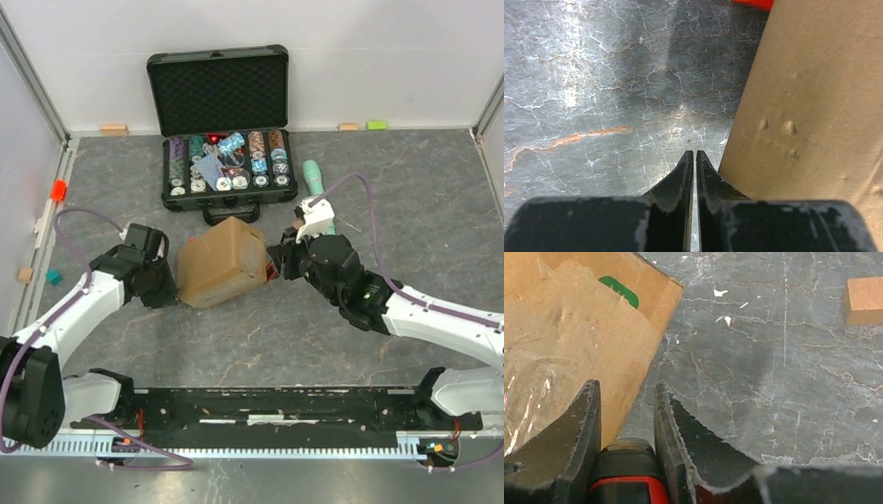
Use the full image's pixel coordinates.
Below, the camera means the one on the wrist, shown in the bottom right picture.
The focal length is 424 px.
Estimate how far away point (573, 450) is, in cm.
8.5
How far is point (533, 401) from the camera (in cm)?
17.7
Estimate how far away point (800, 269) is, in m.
0.328
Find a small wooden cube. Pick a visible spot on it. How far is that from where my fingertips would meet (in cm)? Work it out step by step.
Where the fingertips would meet: at (630, 388), depth ≈ 15.0 cm
Small wooden cube: at (868, 300), depth ≈ 28.1 cm
Forward = object depth - fingertip depth = 28.1 - 15.0 = 13.1 cm
Right of the fingertips ≈ 15.8 cm
Down from the fingertips ≈ -4.4 cm
Straight-line distance = √(forward² + right² + down²) = √(13.1² + 15.8² + (-4.4)²) = 21.0 cm
